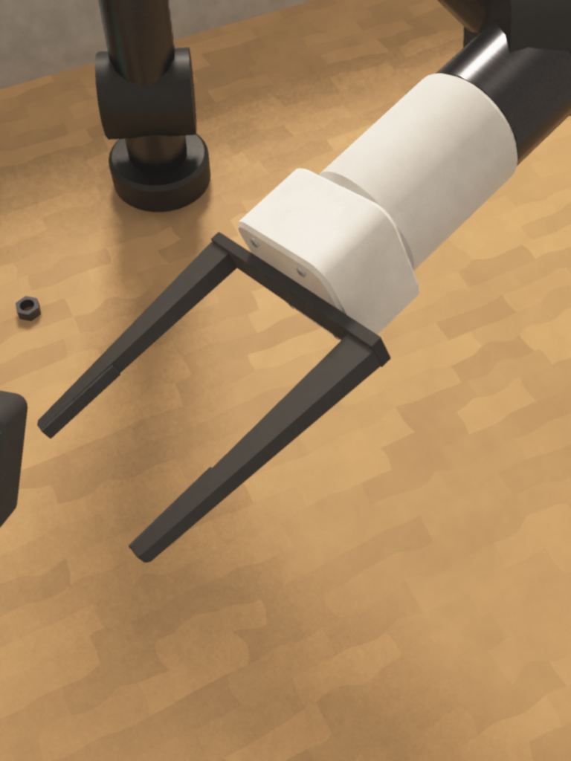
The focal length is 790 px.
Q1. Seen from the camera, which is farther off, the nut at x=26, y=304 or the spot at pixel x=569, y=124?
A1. The spot at pixel x=569, y=124.

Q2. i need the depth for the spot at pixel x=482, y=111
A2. Roughly 340 mm.

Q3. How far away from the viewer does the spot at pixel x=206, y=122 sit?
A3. Roughly 856 mm.

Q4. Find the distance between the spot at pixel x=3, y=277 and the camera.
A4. Roughly 735 mm.

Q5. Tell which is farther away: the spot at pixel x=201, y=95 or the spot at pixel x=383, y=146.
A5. The spot at pixel x=201, y=95.

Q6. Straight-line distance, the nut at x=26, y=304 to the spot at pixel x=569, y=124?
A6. Roughly 598 mm.

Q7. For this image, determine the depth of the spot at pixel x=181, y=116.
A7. Roughly 698 mm.

